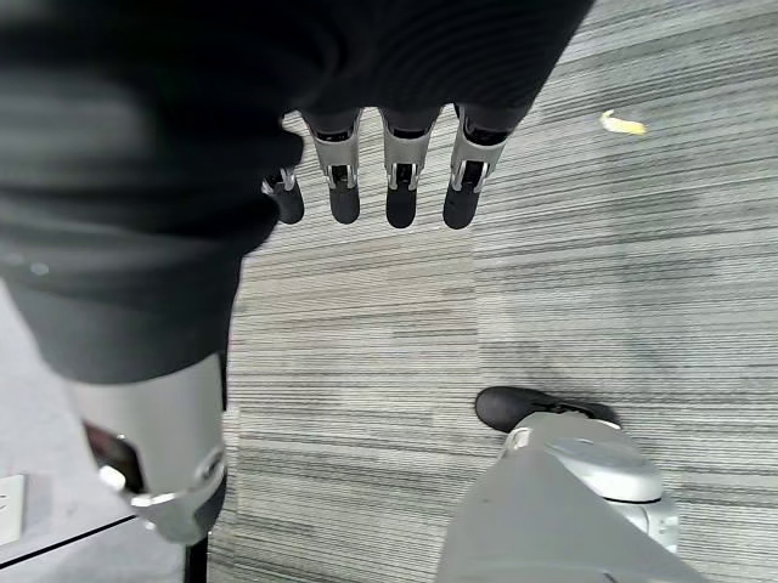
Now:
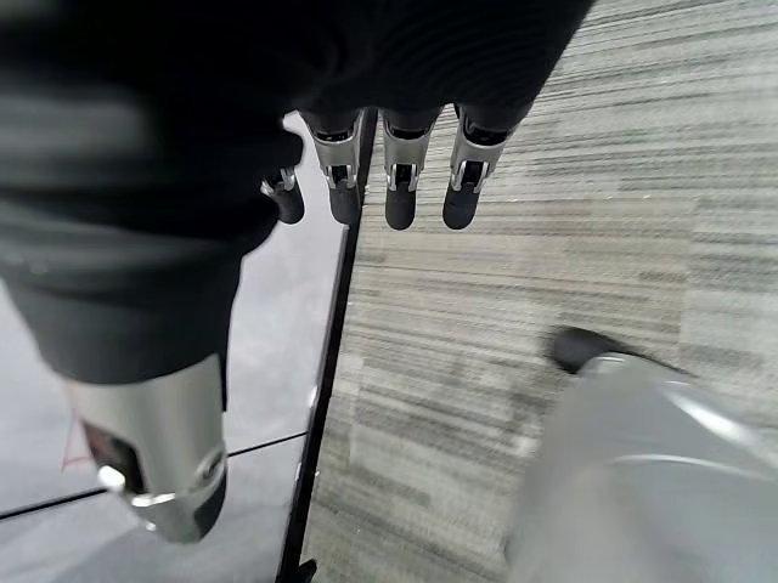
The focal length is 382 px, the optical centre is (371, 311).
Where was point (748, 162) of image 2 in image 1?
[504, 191]
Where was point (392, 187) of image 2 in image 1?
on the gripper
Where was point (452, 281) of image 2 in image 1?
[307, 320]
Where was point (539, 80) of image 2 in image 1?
on the gripper
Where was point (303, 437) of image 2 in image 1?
hidden
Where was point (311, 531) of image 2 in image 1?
out of view
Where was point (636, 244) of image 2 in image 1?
[438, 268]
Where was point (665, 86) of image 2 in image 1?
[439, 138]
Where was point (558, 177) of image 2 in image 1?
[375, 220]
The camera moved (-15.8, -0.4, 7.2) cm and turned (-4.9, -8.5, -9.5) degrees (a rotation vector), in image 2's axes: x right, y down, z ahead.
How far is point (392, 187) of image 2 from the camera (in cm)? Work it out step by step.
Same point in image 1: it moves with the camera, so can't triangulate
Depth by eye ~ 17.3 cm
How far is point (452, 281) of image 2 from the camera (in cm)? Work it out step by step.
Same point in image 1: (307, 320)
Lens distortion: small
With the camera's turn undone = (307, 320) rotated by (4.9, 8.5, 9.5) degrees = (366, 282)
Parallax in x = 366 - 452 = -86 px
Pixels from centre = 366 - 371 = -5 px
Depth = (focal length * move right - pixels from centre * move ahead) / parallax = (382 * (-15.8) - (-5) * 7.2) / (-86) = (-6035.6 - (-36)) / (-86) = -5999.6 / (-86) = 69.8 cm
